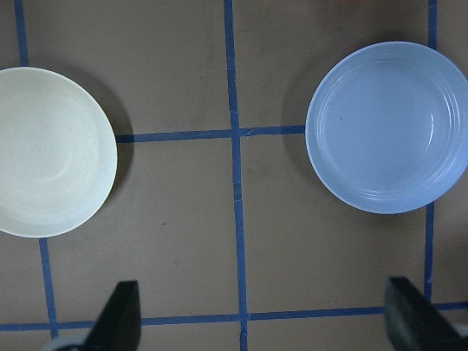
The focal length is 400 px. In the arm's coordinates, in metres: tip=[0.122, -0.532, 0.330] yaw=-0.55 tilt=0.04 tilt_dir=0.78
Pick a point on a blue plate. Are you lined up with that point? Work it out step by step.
Blue plate: at (392, 126)
Where the gripper would land: (239, 173)
Gap right in the picture ≈ 0.184 m
Gap up in the picture ≈ 0.053 m
Picture right, in the arm's axes = (cos(yaw), sin(yaw)) = (cos(-0.55), sin(-0.55)) = (0.853, -0.523)
Picture up, in the arm's axes = (-sin(yaw), cos(yaw)) = (0.523, 0.853)
Move = gap right · picture right + gap up · picture up = 0.184 · (0.853, -0.523) + 0.053 · (0.523, 0.853) = (0.185, -0.051) m
Goal = tip + move = (0.122, -0.532) + (0.185, -0.051) = (0.307, -0.583) m
Length of the move = √(0.185² + (-0.051)²) = 0.192 m
Lined up (within 0.02 m)? 0.192 ≥ 0.02, so no
